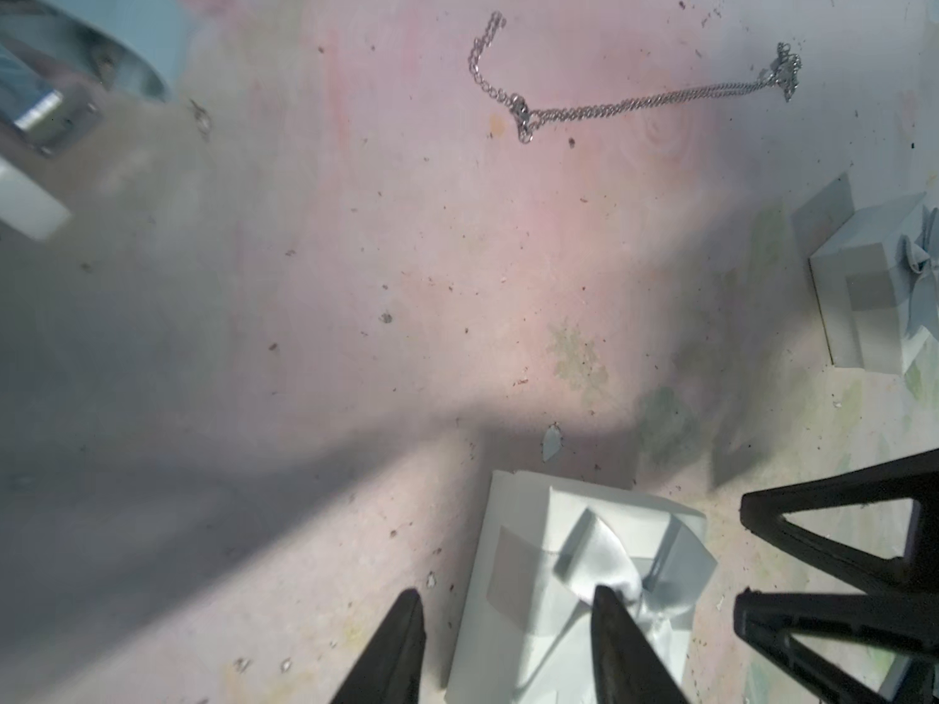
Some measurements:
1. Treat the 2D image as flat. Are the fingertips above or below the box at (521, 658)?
above
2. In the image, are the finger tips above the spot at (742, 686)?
yes
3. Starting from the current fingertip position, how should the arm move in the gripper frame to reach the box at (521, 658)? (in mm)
right by 4 millimetres, down by 32 millimetres, forward by 5 millimetres
